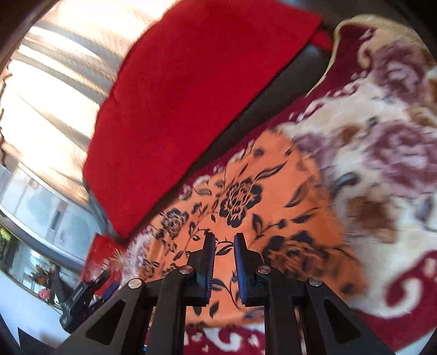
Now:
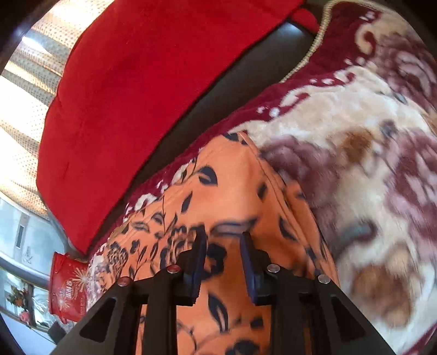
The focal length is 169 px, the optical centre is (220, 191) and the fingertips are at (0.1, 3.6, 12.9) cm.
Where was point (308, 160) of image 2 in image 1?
[319, 144]
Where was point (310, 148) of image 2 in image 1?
[320, 138]
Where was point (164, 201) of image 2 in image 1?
[226, 172]
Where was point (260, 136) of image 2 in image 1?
[291, 133]
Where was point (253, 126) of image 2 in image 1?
[286, 127]
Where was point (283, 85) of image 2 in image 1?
[307, 97]
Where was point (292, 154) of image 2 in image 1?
[310, 142]
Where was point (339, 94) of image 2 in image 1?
[344, 102]
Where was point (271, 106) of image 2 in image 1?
[298, 113]
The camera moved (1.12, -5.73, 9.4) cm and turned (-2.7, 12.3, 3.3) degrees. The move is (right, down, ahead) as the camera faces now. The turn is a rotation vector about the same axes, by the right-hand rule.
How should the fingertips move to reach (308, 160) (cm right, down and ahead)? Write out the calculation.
Same point in image 1: (319, 144)
Lens distortion: too large to triangulate
Depth by eye ~ 13.7 cm
Right of the camera ~ 7.9 cm
Down from the camera ~ -2.8 cm
Offset = (right, down, depth) - fingertips = (7.9, -2.8, 13.7) - (0.1, 3.6, 12.9) = (7.8, -6.4, 0.8) cm
Would the fingertips close on that exact spot? no
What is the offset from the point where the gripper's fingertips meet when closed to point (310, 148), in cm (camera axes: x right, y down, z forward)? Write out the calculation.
Same point in image 1: (320, 138)
Lens distortion: too large to triangulate
Depth by eye ~ 14.1 cm
Right of the camera ~ 8.5 cm
Down from the camera ~ -4.1 cm
Offset = (right, down, depth) - fingertips = (8.5, -4.1, 14.1) - (0.1, 3.6, 12.9) = (8.4, -7.7, 1.2) cm
Would the fingertips close on that exact spot? no
